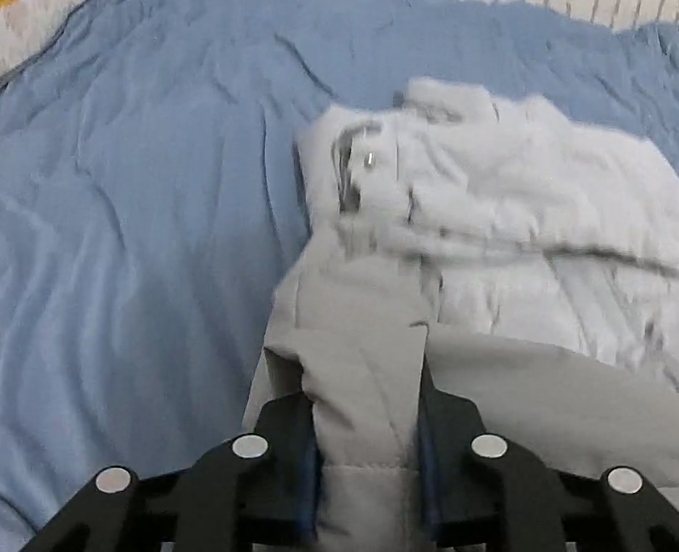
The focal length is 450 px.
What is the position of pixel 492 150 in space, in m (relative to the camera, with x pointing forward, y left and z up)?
(0.374, -0.134, 0.111)

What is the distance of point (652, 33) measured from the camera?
37.55 inches

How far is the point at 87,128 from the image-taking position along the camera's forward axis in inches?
20.71

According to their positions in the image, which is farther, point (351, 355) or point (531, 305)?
point (531, 305)

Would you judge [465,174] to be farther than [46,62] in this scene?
No

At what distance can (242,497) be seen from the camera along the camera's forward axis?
0.068 metres

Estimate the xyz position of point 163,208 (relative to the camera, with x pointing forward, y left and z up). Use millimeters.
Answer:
(413, 171, 64)

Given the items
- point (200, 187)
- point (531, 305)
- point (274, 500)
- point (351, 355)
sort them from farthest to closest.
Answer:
1. point (200, 187)
2. point (531, 305)
3. point (351, 355)
4. point (274, 500)

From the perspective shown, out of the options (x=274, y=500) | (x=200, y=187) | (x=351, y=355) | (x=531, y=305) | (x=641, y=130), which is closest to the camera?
(x=274, y=500)

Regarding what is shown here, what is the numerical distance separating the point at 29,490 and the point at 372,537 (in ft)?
0.812

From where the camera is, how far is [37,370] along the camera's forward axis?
0.271 meters

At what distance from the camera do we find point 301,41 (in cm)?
74.2

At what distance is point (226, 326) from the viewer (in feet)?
1.051

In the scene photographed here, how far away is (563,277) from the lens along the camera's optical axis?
31.8 cm

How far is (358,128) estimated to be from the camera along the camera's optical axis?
403mm

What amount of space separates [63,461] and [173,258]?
7.57 inches

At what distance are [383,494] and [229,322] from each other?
0.848ft

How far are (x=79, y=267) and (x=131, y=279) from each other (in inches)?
2.20

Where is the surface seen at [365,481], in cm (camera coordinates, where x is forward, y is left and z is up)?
(8.3, -0.5, -4.1)

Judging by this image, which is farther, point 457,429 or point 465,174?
point 465,174

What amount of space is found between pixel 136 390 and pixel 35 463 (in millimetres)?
90

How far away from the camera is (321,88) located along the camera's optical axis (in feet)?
2.010

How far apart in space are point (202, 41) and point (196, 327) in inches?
25.59
